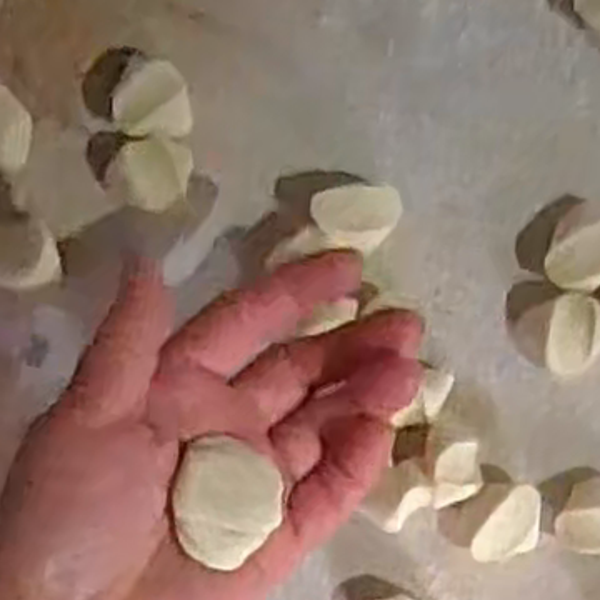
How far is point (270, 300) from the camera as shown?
37.6cm

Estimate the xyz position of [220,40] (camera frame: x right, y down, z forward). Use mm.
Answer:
(-28, -90, 439)

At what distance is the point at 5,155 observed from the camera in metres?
0.432

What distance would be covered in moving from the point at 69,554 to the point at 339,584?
0.136 metres

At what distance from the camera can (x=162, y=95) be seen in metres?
0.422

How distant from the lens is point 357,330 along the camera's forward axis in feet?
1.237

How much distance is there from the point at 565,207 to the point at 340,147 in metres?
0.083

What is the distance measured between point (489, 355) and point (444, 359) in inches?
0.66

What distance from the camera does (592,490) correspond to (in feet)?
1.405

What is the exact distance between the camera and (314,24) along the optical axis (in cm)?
43.7

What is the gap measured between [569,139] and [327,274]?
0.114 metres

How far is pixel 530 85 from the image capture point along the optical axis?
43.4cm

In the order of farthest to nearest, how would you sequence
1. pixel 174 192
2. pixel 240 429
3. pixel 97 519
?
pixel 174 192
pixel 240 429
pixel 97 519

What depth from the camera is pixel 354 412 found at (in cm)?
37.4

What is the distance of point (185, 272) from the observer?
1.403ft

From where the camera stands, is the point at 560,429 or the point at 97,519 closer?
the point at 97,519

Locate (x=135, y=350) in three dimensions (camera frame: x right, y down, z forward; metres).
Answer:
(-0.047, 0.015, 0.346)

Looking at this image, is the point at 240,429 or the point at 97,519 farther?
the point at 240,429

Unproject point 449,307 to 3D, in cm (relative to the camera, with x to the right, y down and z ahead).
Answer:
(5.4, 0.3, 43.6)

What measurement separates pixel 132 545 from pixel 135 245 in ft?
0.407

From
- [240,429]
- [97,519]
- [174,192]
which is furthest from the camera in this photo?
[174,192]

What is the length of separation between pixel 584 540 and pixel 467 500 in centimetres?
4.5

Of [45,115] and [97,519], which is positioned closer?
[97,519]
